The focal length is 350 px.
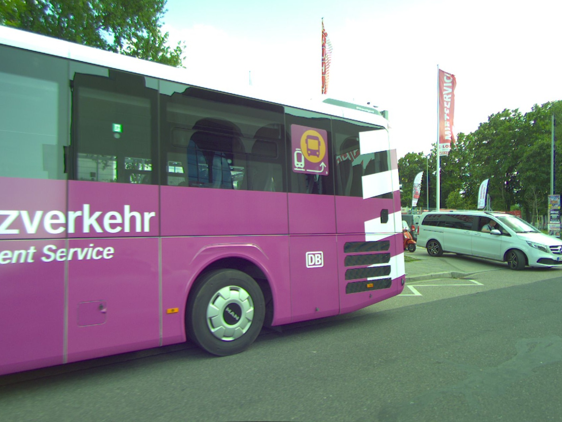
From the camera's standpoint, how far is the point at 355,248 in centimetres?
531

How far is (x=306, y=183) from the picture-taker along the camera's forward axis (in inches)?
194

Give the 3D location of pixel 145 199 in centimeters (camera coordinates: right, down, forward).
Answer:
(-140, -12, 349)

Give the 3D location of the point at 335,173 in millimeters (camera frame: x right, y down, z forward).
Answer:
(869, -576, 5611)

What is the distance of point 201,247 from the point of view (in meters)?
3.80

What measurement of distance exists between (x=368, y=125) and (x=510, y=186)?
8750cm

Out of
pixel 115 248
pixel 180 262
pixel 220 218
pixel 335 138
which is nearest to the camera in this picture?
pixel 115 248

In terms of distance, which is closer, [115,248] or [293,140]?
[115,248]

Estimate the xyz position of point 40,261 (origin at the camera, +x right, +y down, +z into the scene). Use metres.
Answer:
(-2.14, 0.43, 2.97)

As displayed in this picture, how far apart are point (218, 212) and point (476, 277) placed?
889cm

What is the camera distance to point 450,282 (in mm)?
8977

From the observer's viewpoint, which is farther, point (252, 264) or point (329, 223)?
point (329, 223)

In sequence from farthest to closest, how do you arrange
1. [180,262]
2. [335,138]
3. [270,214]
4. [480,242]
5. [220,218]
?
1. [480,242]
2. [335,138]
3. [270,214]
4. [220,218]
5. [180,262]

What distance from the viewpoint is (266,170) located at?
4648 mm

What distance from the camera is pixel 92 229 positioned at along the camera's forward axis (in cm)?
321

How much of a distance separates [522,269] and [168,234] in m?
12.1

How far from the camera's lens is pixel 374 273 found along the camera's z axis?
18.0 ft

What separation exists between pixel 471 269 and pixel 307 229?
9297 mm

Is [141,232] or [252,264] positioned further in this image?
[252,264]

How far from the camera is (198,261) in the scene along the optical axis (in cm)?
381

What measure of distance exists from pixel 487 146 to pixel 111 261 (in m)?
78.6

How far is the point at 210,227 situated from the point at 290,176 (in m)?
1.45

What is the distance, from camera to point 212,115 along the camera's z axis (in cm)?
417
